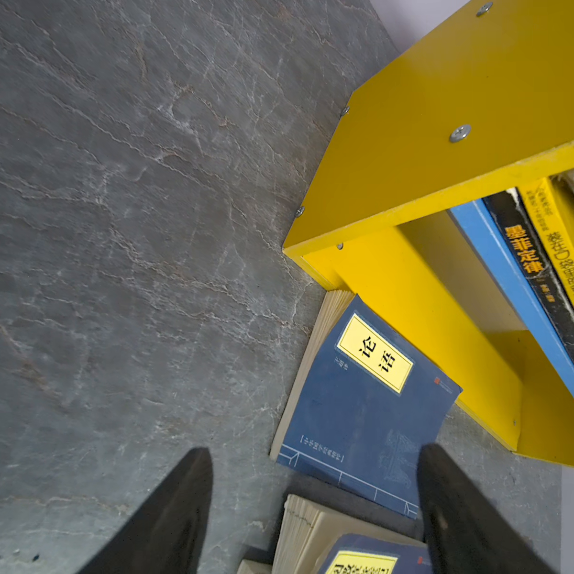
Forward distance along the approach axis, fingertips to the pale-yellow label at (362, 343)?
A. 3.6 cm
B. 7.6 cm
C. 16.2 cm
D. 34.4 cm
C

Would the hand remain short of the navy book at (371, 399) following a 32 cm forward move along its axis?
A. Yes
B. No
B

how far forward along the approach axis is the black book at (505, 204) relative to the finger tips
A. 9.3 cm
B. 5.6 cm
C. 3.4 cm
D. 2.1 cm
A

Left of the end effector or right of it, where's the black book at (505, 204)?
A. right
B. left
A

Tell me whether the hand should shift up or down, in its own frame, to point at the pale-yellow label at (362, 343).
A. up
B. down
B

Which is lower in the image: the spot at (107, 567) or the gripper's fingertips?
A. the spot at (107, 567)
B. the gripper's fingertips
A

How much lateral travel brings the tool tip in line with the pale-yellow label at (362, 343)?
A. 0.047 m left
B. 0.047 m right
B

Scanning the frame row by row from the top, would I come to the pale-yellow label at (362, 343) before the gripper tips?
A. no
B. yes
B

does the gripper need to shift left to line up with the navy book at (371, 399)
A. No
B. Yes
A

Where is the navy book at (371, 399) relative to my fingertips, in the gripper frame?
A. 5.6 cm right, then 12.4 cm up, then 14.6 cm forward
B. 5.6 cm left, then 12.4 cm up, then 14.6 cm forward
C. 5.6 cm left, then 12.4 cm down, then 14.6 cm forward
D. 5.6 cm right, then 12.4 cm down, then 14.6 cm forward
D

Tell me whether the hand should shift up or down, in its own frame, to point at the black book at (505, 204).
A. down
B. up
B

